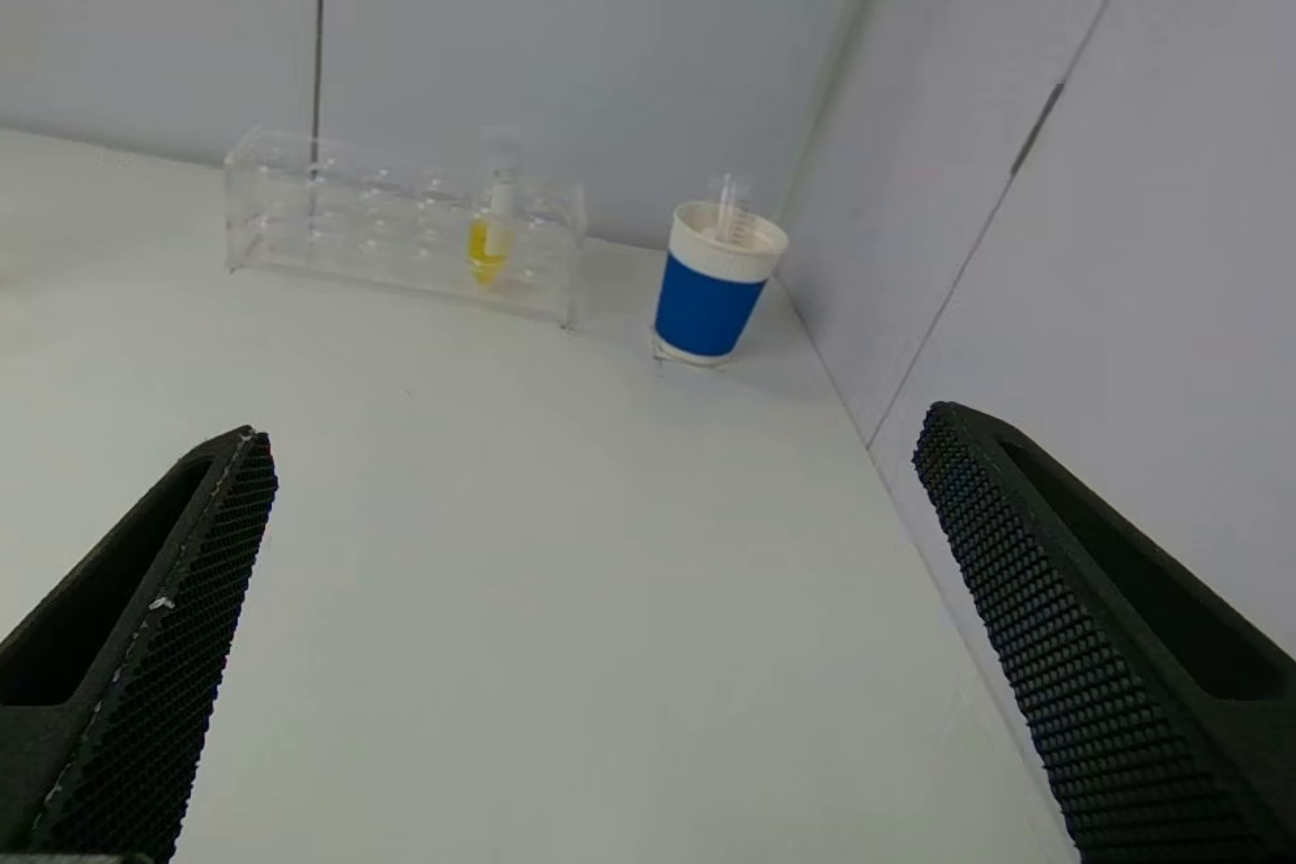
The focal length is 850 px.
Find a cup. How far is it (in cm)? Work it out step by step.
Position in the image: (716, 272)
Opposite edges: (664, 273), (757, 297)
Apparent span = √((757 - 664)² + (297 - 273)²) = 96 px
Actual span ≈ 6.3 cm
Depth = focal length × actual span / apparent span = 850 × 6.3 / 96 = 55.8 cm
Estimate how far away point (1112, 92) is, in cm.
37.7
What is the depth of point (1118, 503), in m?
0.34
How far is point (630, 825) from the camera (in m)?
0.31
